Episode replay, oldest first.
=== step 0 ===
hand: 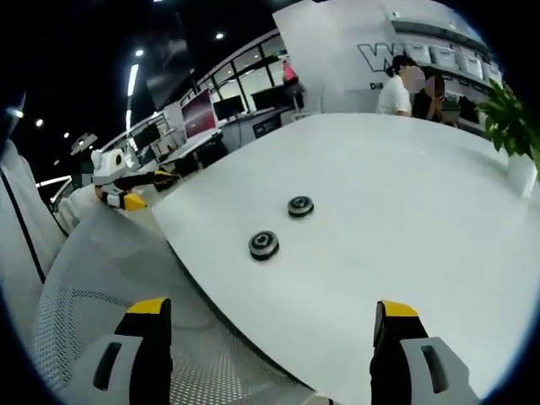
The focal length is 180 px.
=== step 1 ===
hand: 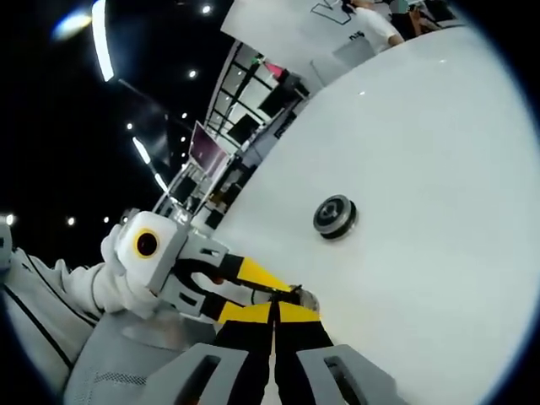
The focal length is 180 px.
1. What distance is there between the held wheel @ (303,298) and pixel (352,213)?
~8.2 centimetres
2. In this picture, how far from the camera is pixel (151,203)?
434.2 centimetres from the camera.
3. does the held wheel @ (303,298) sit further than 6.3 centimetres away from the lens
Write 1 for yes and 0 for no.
1
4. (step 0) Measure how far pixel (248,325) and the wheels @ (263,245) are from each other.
Straight line: 10.4 centimetres.
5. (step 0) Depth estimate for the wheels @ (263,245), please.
It's roughly 23.0 centimetres from the lens.
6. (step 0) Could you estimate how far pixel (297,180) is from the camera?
Its depth is about 37.0 centimetres.
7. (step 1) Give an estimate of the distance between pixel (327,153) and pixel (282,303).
The distance is about 26.2 centimetres.
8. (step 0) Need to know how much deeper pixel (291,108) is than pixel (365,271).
My estimate is 204.9 centimetres.
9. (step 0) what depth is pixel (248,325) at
Approximately 16.5 centimetres.
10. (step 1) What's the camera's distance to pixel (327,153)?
It's about 28.7 centimetres away.
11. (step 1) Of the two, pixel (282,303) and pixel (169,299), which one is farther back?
Pixel (169,299) lies farther out.
